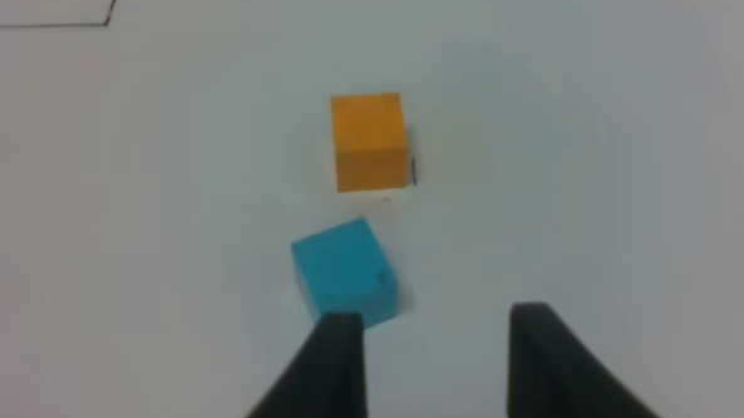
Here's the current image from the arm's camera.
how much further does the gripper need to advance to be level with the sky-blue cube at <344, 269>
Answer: 0.221m
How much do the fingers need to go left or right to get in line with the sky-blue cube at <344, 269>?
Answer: left 0.025m
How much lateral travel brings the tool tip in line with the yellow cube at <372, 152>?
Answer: left 0.011m
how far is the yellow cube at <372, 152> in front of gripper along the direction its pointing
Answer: 0.287m
